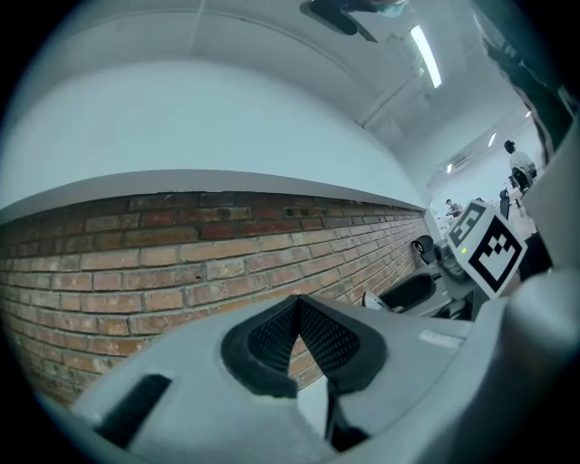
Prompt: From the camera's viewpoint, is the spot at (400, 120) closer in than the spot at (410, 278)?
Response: No.

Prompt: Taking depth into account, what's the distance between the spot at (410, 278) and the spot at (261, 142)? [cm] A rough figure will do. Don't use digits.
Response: Fifty-five centimetres.

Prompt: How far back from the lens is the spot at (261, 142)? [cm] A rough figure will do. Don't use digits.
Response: Forty-two centimetres.

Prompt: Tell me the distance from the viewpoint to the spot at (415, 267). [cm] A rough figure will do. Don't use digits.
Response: One hundred four centimetres.

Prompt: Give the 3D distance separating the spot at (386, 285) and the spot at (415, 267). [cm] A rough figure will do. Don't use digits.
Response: Seventy-one centimetres.

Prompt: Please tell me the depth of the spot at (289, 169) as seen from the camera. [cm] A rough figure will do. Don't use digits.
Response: Forty-three centimetres.

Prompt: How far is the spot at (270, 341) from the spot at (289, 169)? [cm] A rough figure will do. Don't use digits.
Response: Forty-five centimetres.

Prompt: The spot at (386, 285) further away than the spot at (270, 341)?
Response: Yes.

